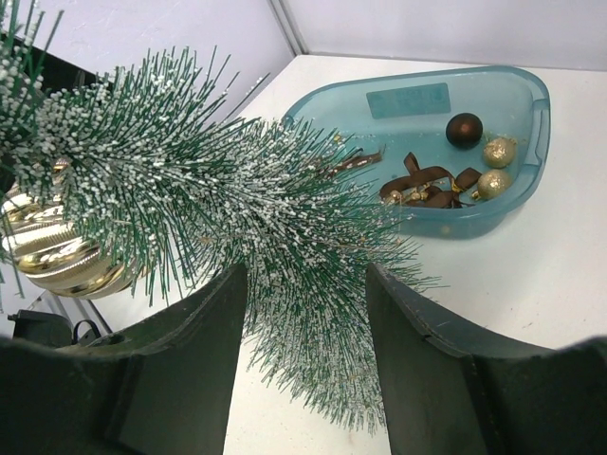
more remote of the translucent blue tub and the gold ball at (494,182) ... translucent blue tub
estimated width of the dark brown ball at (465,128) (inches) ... 1.8
